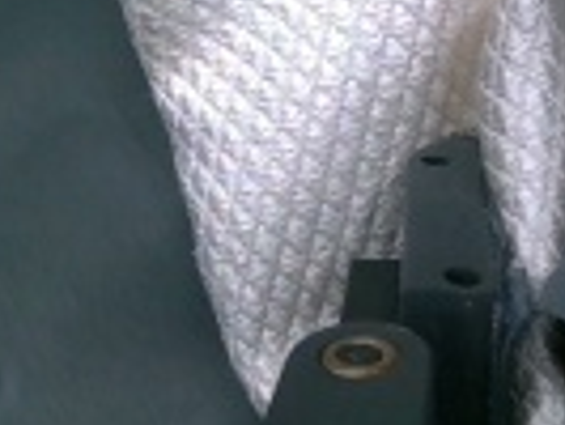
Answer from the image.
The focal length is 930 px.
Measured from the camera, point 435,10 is 11.8 centimeters away.
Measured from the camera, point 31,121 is 25.9 centimeters away.
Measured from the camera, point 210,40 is 12.9 centimeters away.
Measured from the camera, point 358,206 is 12.7 centimeters away.
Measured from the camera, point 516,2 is 9.9 centimeters away.
